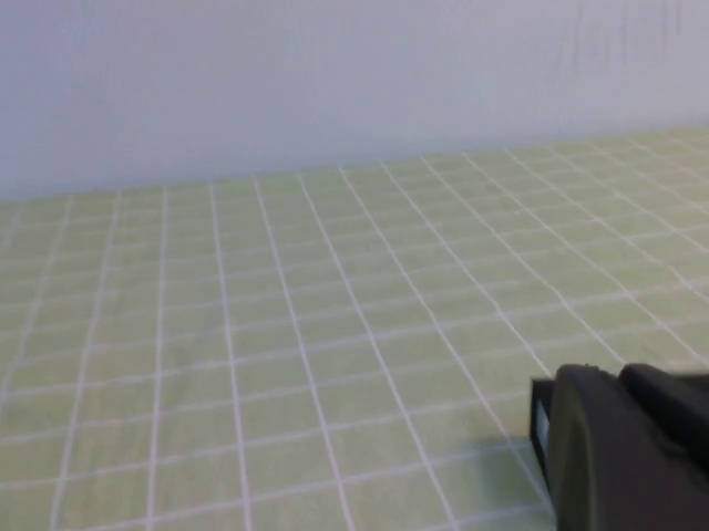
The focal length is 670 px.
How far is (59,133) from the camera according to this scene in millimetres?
699

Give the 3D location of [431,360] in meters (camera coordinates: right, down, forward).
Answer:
(0.053, 0.057, 0.438)

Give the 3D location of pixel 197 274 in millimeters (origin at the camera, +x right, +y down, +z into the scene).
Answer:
(-129, 1, 568)

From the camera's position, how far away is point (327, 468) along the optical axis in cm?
36.4

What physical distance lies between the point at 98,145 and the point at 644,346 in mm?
565

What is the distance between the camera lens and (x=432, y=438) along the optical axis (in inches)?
14.87

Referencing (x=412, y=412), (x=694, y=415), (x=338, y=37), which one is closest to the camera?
(x=694, y=415)

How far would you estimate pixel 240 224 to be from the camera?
0.650 meters

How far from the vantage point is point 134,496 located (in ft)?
1.178

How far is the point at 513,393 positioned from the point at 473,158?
16.09 inches

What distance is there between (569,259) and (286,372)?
250mm

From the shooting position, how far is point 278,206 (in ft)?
2.232

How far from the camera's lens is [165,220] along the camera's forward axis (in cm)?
67.3

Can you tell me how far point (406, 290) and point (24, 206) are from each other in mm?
461

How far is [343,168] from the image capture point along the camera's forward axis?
0.761m

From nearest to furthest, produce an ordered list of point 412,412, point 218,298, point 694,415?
point 694,415 → point 412,412 → point 218,298

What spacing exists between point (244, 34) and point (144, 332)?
34.0cm

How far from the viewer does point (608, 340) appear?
1.451 feet

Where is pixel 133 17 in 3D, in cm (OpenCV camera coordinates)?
(-20.9, -24.9, 65.2)

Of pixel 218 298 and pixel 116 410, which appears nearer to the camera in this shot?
pixel 116 410

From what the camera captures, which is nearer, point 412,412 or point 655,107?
point 412,412

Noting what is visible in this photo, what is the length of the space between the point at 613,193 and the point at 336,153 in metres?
0.297

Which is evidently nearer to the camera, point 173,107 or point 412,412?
point 412,412
